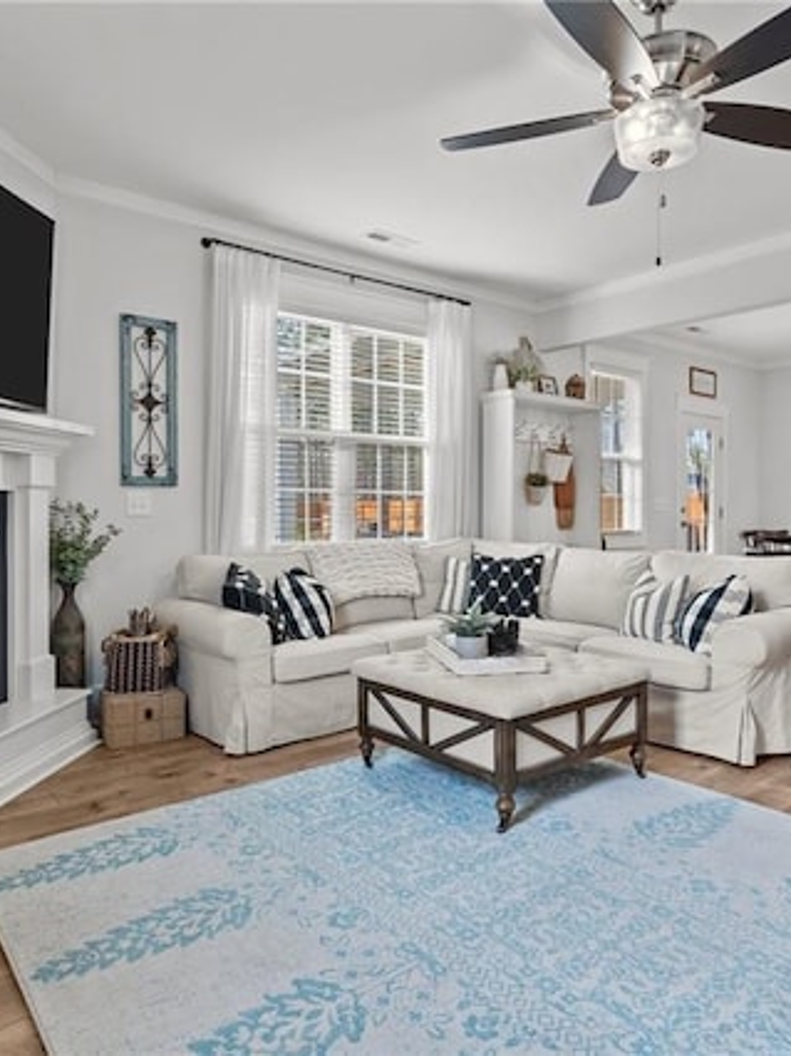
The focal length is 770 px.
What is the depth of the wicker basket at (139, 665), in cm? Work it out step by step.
Opposite edges: (103, 661), (176, 661)
Actual size ~ 34.4 cm
Apparent size = 176 - 103 = 73 px
Depth = focal length * actual size / apparent size = 770 * 34.4 / 73 = 362.8 cm
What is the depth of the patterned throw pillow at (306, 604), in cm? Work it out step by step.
Opposite edges: (301, 567), (301, 641)
Actual size ~ 37.0 cm
Apparent size = 641 - 567 = 74 px
Depth = focal length * actual size / apparent size = 770 * 37.0 / 74 = 385.0 cm
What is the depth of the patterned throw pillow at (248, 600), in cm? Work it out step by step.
Opposite edges: (221, 588), (283, 634)
Actual size ~ 37.9 cm
Apparent size = sqrt((283 - 221)**2 + (634 - 588)**2) = 77 px
Depth = focal length * actual size / apparent size = 770 * 37.9 / 77 = 379.0 cm
